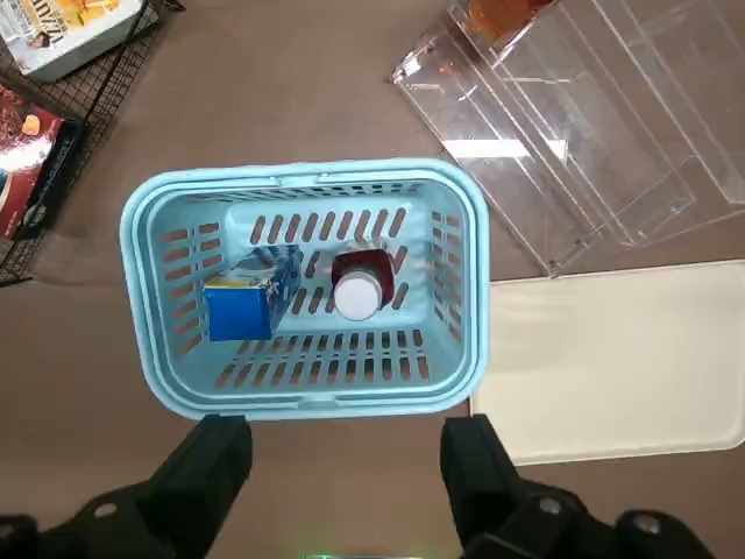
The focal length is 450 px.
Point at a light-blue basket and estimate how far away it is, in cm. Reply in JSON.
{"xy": [412, 360], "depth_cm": 48.6}
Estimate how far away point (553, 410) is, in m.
0.613
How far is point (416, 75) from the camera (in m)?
0.525
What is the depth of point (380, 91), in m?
0.530
